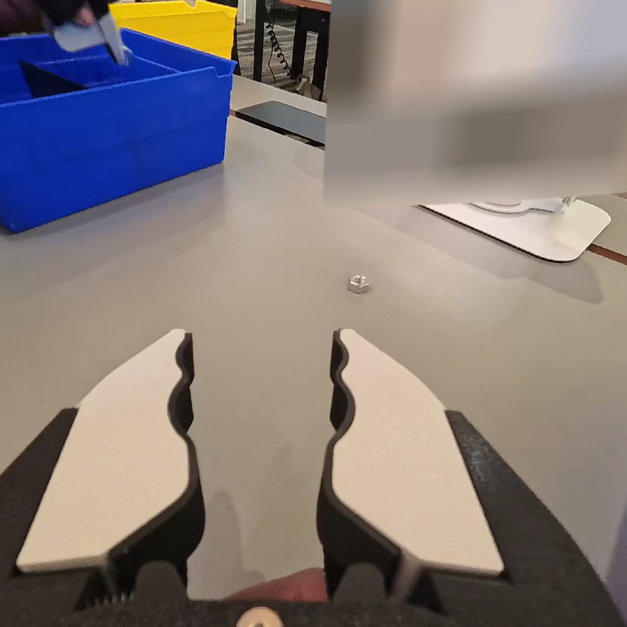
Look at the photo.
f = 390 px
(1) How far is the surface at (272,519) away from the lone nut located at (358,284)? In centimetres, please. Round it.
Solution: Taking depth into account, the surface at (272,519) and the lone nut located at (358,284) are 22 centimetres apart.
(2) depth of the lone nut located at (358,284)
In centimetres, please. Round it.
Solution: The lone nut located at (358,284) sits 35 centimetres from the camera.
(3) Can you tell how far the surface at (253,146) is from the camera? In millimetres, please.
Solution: In camera coordinates, the surface at (253,146) has a depth of 565 millimetres.
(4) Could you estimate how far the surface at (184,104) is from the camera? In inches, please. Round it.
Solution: The surface at (184,104) has a depth from the camera of 17 inches.
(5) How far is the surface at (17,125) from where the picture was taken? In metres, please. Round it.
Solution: In camera coordinates, the surface at (17,125) has a depth of 0.30 metres.
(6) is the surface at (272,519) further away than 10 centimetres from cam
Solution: Yes.
